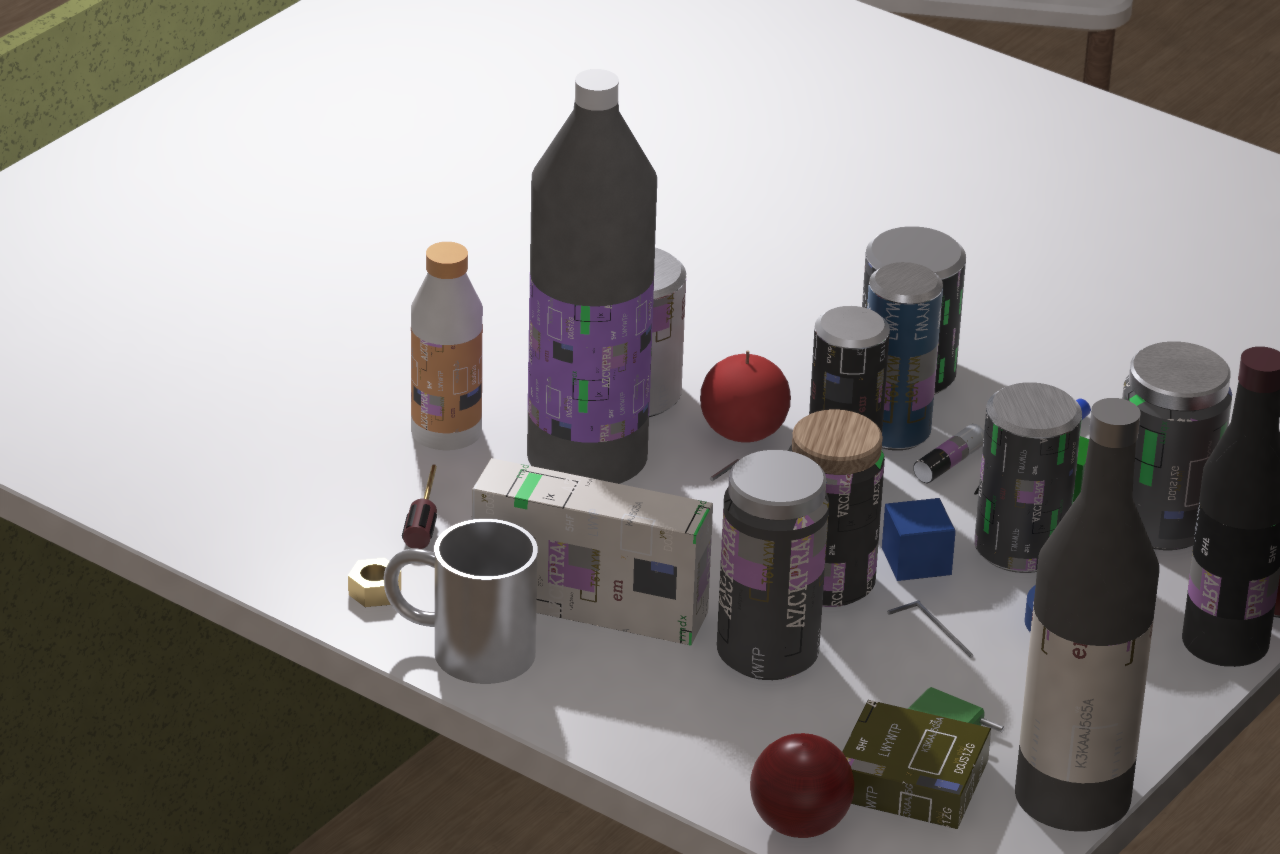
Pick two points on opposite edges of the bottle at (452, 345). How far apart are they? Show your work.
Actual size ~ 5.1 cm
Edges: (411, 345), (482, 345)
Size in the image = 482 - 411 = 71 px
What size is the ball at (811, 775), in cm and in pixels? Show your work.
Actual size ~ 6.6 cm
Edges: (765, 822), (838, 748)
Size in the image = sqrt((838 - 765)**2 + (822 - 748)**2) = 104 px
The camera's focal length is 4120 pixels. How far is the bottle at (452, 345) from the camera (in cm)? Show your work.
Depth = focal length * actual size / size in the image = 4120 * 5.1 / 71 = 295.9 cm
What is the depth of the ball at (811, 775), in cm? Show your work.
Depth = focal length * actual size / size in the image = 4120 * 6.6 / 104 = 261.5 cm
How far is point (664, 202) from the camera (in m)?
3.293
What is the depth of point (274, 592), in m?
2.847
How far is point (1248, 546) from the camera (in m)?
2.751
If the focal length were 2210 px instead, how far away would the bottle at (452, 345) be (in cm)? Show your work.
Depth = focal length * actual size / size in the image = 2210 * 5.1 / 71 = 158.7 cm
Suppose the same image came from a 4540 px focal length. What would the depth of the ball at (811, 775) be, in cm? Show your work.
Depth = focal length * actual size / size in the image = 4540 * 6.6 / 104 = 288.1 cm
